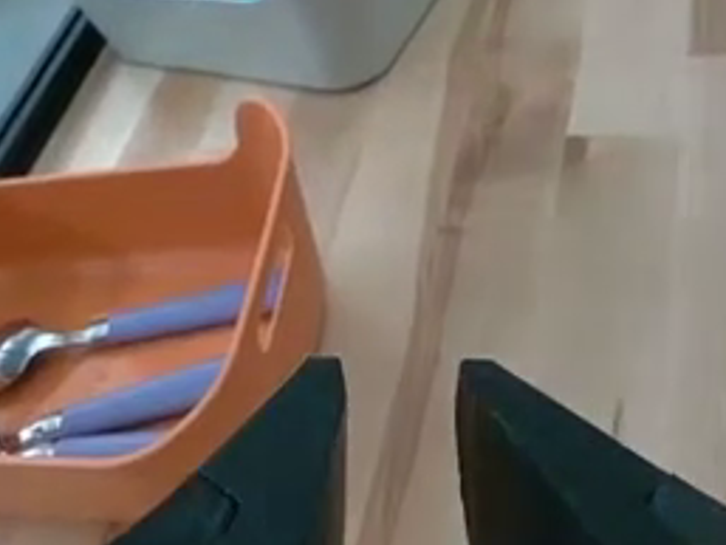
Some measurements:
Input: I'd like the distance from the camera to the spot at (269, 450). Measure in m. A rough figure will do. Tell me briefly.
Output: In this image, the depth of the spot at (269, 450) is roughly 0.08m.
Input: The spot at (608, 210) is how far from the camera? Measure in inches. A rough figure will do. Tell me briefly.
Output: The spot at (608, 210) has a depth from the camera of 14in.
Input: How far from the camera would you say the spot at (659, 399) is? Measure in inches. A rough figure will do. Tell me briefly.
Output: In this image, the depth of the spot at (659, 399) is roughly 12in.
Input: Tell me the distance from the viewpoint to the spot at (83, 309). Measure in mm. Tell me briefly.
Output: In this image, the depth of the spot at (83, 309) is roughly 387mm.
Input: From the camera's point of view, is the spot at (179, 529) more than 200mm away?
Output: No.
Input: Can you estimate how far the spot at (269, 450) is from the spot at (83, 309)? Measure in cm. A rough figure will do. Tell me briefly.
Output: From the spot at (83, 309) to the spot at (269, 450) it is 33cm.
